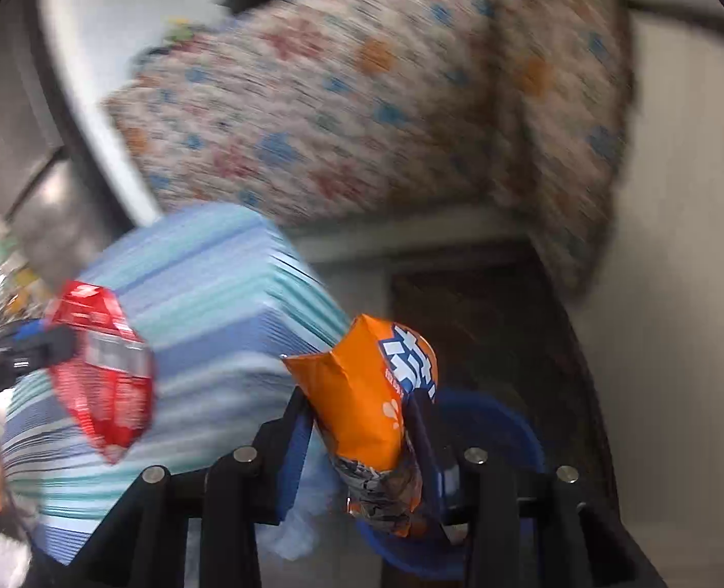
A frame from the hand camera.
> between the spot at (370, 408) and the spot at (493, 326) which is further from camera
From the camera's viewpoint, the farther of the spot at (370, 408) and the spot at (493, 326) is the spot at (493, 326).
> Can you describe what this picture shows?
A black gripper holds a crumpled orange package above a round blue container, with another gripper holding a shiny red item over a striped cloth and a floral fabric in the background.
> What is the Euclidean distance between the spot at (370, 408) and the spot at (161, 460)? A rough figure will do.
A string stretched from the spot at (370, 408) to the spot at (161, 460) would measure 21 cm.
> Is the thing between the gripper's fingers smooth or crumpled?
Crumpled
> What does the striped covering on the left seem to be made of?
It seems to be made of cloth.
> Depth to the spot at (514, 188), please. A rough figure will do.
The range from the camera to the spot at (514, 188) is 59 cm.
